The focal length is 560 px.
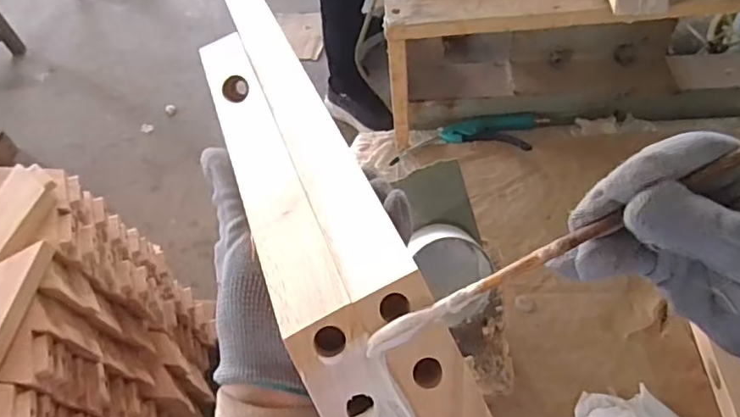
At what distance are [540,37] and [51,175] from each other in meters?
0.755

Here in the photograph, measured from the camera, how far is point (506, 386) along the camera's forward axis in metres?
0.507

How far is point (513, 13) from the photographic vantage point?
2.044 feet

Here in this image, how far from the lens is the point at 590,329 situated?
666 millimetres

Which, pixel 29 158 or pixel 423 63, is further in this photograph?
pixel 29 158

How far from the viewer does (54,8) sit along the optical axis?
2.425 meters

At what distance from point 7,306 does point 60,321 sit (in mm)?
65

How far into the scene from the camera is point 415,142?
86.9 centimetres

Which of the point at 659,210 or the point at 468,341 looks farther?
the point at 468,341

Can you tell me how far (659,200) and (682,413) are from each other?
52.9cm

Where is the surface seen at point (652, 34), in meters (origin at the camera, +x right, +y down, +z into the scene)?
(0.433, -0.267, 0.816)

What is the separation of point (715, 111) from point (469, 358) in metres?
0.621

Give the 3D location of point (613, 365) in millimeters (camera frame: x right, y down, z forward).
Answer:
(288, 186, 648)

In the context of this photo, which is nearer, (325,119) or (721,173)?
(721,173)

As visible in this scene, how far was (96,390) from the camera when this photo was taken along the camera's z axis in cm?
82.4

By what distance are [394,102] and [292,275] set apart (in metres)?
0.525

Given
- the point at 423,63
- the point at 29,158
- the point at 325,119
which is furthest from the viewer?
the point at 29,158

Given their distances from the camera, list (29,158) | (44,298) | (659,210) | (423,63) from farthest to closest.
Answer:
(29,158) → (423,63) → (44,298) → (659,210)

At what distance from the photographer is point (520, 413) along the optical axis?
621 mm

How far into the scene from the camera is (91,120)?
6.598 ft

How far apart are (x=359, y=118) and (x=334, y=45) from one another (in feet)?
0.839

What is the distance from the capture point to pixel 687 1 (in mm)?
607

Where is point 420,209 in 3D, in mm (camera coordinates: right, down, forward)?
(47, 1, 508)
